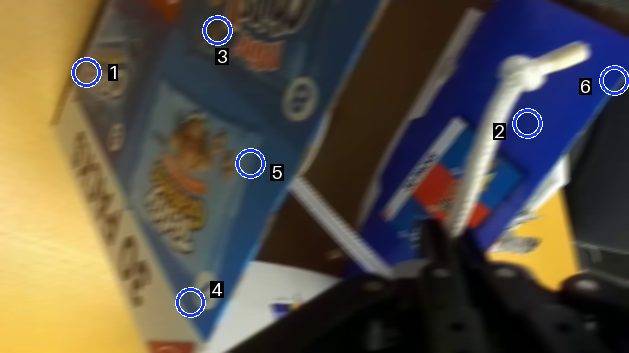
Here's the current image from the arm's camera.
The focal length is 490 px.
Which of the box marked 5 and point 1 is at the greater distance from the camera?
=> Point 1 sits farther back.
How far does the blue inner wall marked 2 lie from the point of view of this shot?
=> I'd estimate 10.0 inches.
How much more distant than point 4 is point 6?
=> by 1.4 inches
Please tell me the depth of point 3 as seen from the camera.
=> 8.0 inches.
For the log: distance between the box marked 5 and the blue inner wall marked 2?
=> Straight line: 6.3 inches.
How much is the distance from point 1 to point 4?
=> Straight line: 7.4 inches.
